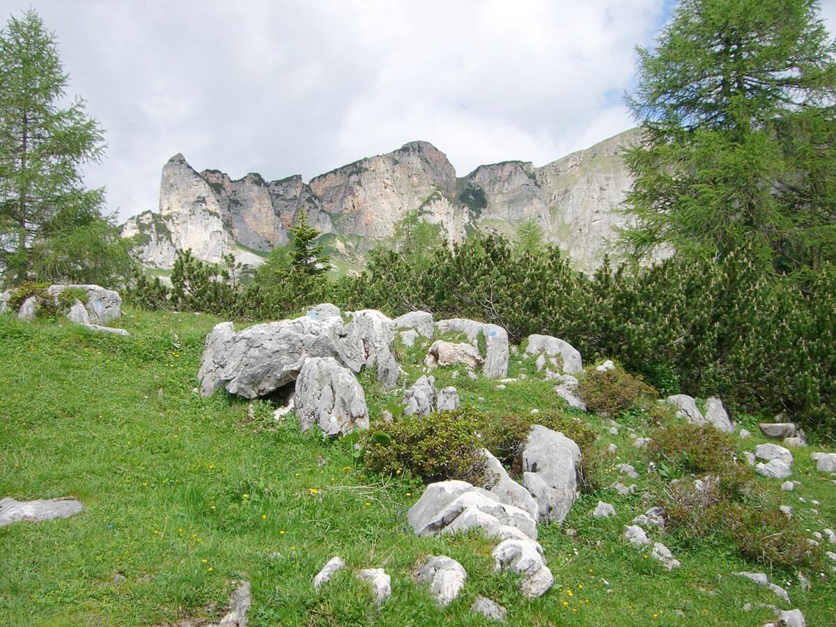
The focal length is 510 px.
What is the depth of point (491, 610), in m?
5.020
